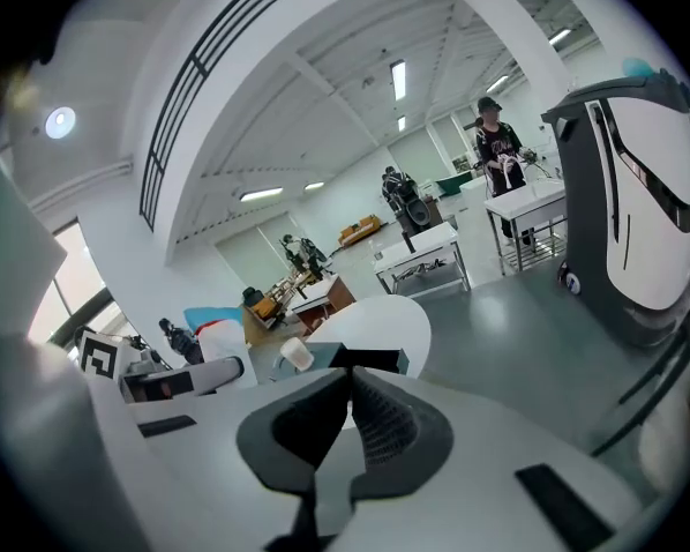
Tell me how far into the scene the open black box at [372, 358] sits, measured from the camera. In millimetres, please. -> About 414 millimetres from the camera.
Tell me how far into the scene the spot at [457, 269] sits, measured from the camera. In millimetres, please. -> About 1412 millimetres from the camera.
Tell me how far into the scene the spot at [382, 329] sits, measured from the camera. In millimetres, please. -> About 536 millimetres from the camera.
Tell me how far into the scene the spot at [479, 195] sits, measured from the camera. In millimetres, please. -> About 2828 millimetres from the camera.
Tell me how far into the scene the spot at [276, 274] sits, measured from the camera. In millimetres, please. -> About 5438 millimetres from the camera.
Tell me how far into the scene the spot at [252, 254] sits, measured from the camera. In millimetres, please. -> About 4905 millimetres from the camera.
